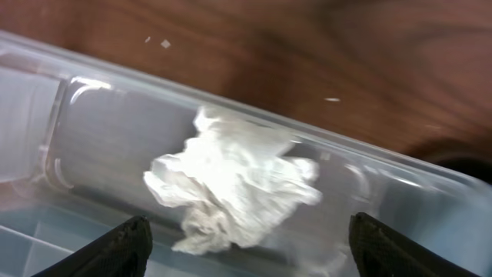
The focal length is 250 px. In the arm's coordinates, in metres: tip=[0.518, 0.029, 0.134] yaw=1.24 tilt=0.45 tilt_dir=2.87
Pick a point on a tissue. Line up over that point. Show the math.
Tissue: at (241, 187)
Where the gripper would land: (250, 180)
Gap right in the image ≈ -0.008 m
Gap up in the image ≈ -0.006 m
Image right, in the arm's axes = (cos(yaw), sin(yaw)) = (cos(1.24), sin(1.24)) = (0.325, 0.946)
Image up, in the arm's axes = (-sin(yaw), cos(yaw)) = (-0.946, 0.325)
Move = gap right × image right + gap up × image up = -0.008 × (0.325, 0.946) + (-0.006) × (-0.946, 0.325) = (0.003, -0.010) m
Goal = tip + move = (0.518, 0.029) + (0.003, -0.010) = (0.521, 0.019) m
Length of the move = √(0.003² + (-0.010)²) = 0.010 m
Lined up before the move (within 0.02 m)? 0.010 < 0.02, so yes
